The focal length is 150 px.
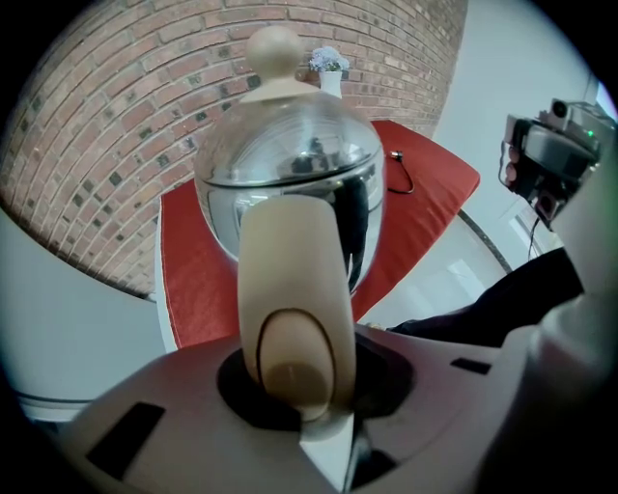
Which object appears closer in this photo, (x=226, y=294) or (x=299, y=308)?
(x=299, y=308)

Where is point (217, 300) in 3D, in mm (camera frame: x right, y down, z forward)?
(-155, 88, 211)

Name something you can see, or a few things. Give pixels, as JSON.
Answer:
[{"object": "kettle", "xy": [291, 164]}]

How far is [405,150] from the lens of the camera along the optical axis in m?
0.427

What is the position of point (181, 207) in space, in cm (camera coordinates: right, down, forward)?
(-37.6, -11.8, 33.1)

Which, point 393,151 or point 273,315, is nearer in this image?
point 273,315

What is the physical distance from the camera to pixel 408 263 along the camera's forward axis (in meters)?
0.227

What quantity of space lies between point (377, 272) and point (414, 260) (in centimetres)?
8.0

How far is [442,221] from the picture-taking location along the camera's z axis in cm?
26.6

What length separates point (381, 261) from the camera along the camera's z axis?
0.233 meters

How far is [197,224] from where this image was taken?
0.969 ft

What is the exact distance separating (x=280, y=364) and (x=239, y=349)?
0.026 metres

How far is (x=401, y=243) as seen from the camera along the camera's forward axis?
247 millimetres

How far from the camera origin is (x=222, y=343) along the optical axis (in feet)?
0.224

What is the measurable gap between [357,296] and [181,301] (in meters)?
0.312

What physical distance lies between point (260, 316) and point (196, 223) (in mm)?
356

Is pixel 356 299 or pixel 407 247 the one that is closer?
pixel 356 299

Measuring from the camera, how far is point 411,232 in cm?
25.8
